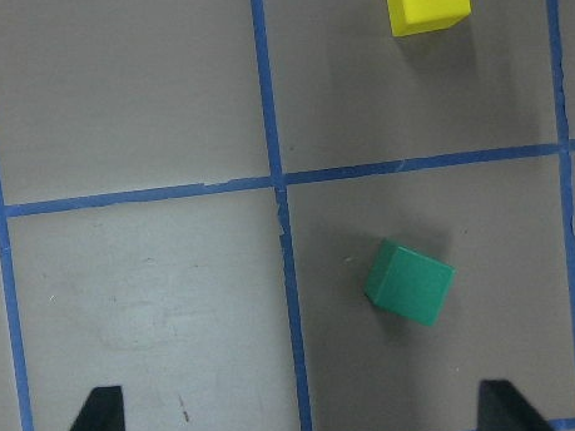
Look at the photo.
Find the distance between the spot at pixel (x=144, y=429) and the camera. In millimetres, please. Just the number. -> 505
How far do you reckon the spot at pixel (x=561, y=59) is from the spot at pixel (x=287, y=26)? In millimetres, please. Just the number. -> 230
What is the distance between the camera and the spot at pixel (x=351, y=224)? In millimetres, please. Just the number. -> 497
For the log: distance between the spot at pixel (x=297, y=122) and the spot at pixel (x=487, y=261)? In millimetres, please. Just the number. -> 200
